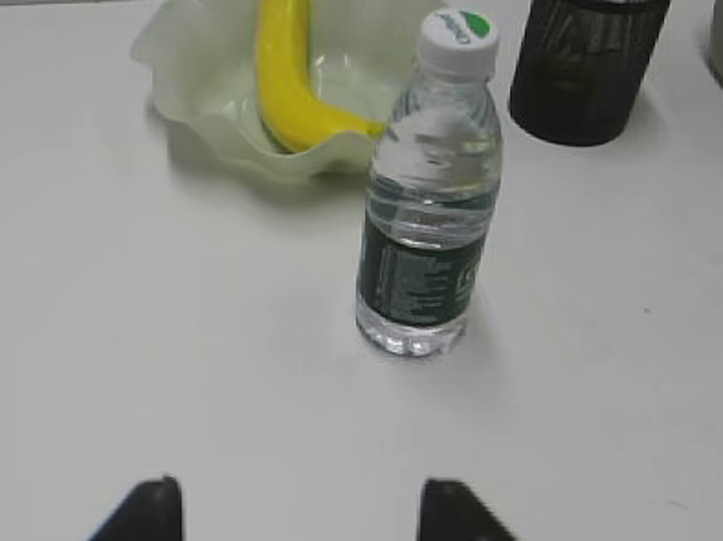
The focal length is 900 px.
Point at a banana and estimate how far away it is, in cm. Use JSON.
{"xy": [300, 120], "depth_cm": 53.8}
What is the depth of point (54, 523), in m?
0.387
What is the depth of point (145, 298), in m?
0.479
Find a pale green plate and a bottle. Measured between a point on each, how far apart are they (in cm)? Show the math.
Pale green plate: at (369, 13), depth ≈ 62.0 cm
Bottle: at (433, 180), depth ≈ 37.0 cm
Difference in the image plane ≈ 14.8 cm
Depth difference = 62.0 - 37.0 = 25.0 cm
Distance = √(difference in the image plane² + depth difference²) = √(14.8² + 25.0²) = 29.1 cm
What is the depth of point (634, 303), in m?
0.482
